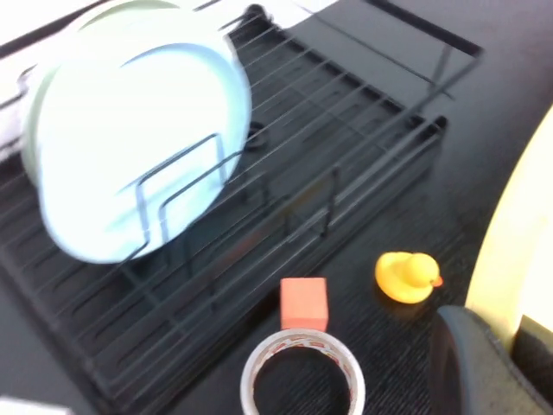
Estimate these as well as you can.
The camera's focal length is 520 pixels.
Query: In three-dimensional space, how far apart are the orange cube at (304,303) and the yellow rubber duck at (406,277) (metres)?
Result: Approximately 0.094 m.
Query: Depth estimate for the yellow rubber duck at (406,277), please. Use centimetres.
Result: Roughly 45.4 cm from the viewpoint.
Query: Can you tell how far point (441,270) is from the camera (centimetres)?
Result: It's about 49.3 cm away.
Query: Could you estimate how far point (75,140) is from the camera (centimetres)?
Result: Approximately 37.6 cm.
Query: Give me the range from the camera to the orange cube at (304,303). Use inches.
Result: I'd say 17.0 in.
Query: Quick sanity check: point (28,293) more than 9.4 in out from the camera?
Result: yes
